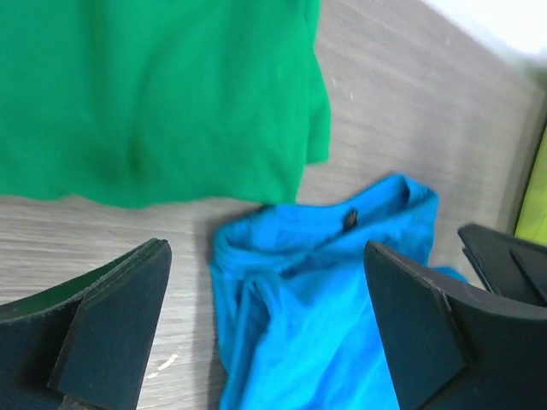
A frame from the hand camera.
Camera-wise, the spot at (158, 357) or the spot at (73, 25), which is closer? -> The spot at (73, 25) is closer to the camera.
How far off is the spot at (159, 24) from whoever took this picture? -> Looks like 6.3 in.
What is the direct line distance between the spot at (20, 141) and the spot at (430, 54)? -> Around 13.4 in.
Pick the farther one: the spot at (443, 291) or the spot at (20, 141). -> The spot at (20, 141) is further.
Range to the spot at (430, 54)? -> Close to 12.8 in.
